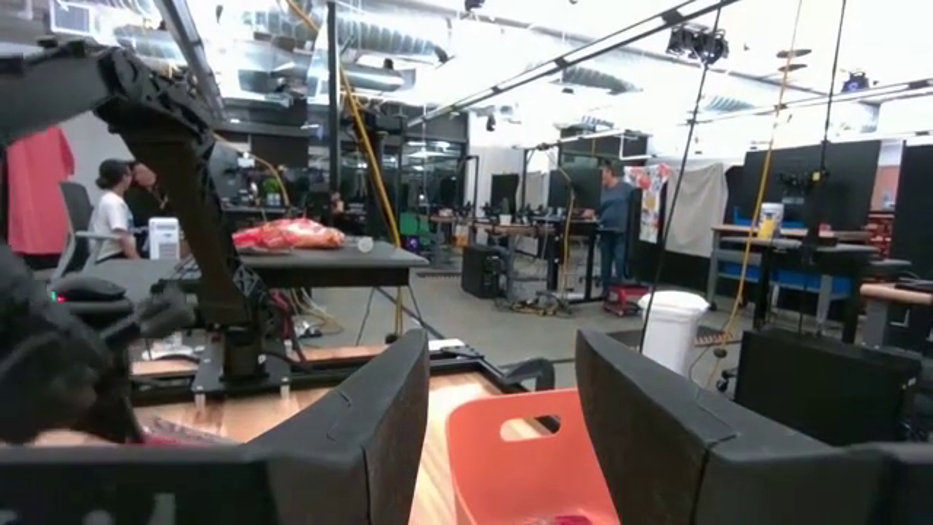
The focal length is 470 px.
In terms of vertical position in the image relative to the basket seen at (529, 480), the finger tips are further up.
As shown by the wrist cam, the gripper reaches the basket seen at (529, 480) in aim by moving down.
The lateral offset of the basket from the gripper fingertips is 2.0 inches to the right.
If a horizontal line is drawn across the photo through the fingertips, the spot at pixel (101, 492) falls below it.
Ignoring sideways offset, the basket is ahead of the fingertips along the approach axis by 9.3 inches.
